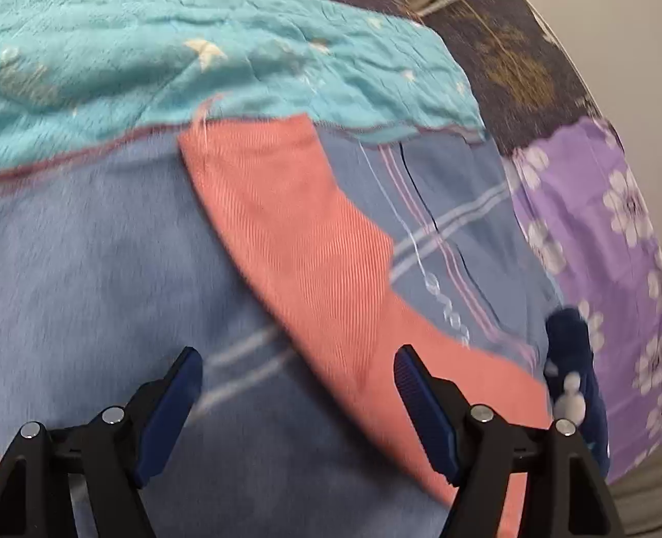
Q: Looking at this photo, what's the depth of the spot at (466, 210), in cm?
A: The camera is 33.9 centimetres from the spot at (466, 210).
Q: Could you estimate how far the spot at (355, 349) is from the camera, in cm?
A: Around 14.1 centimetres.
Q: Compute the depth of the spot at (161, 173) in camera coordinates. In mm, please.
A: Looks like 106 millimetres.
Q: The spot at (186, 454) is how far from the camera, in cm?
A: The depth is 8.7 centimetres.
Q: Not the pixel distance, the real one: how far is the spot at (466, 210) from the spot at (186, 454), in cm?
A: 35.1 centimetres or so.
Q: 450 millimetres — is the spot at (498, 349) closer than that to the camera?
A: yes
